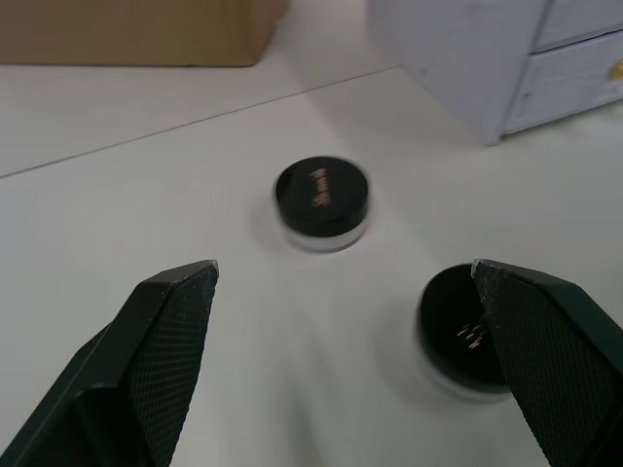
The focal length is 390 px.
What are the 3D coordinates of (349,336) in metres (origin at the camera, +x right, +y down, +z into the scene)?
(0.019, 0.050, 0.176)

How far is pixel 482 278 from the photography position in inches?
3.81

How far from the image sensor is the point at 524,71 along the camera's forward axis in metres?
0.21

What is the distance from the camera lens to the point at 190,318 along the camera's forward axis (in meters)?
0.08

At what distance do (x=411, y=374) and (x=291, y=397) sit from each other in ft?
0.17

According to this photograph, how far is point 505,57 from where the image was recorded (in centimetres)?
20.5

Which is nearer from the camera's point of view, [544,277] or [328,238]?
[544,277]

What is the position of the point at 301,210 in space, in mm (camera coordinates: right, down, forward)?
(-3, -9, 196)

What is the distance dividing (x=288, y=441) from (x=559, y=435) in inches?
4.31

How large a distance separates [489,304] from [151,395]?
3.05 inches

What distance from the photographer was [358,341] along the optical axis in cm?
17.4

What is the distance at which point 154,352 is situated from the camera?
6.4cm

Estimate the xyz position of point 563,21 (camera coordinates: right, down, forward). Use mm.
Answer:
(131, -106, 193)

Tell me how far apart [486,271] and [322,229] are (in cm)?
10.3

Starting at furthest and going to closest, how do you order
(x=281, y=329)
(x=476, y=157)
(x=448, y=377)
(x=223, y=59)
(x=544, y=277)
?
(x=223, y=59), (x=476, y=157), (x=281, y=329), (x=448, y=377), (x=544, y=277)

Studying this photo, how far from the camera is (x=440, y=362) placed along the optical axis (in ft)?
0.46

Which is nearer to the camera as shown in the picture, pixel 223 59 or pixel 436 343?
pixel 436 343

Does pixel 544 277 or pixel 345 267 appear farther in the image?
pixel 345 267

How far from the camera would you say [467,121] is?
255mm

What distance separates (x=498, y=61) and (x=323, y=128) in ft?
0.40

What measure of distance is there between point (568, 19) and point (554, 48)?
0.01 metres

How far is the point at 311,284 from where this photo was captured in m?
0.20

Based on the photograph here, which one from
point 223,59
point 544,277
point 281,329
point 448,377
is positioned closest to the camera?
point 544,277
